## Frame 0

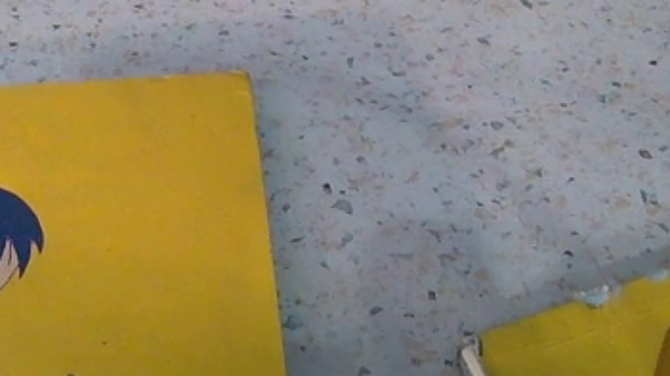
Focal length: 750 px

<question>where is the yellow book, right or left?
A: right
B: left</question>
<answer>B: left</answer>
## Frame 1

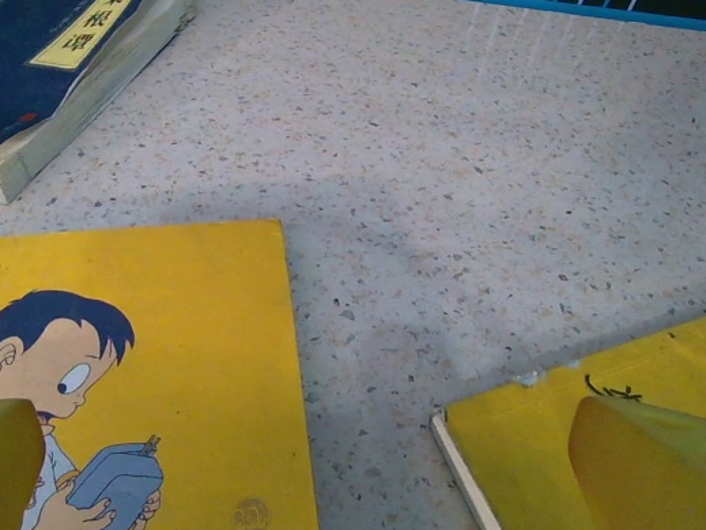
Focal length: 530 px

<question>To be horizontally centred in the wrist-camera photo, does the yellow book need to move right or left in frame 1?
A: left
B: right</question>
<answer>B: right</answer>
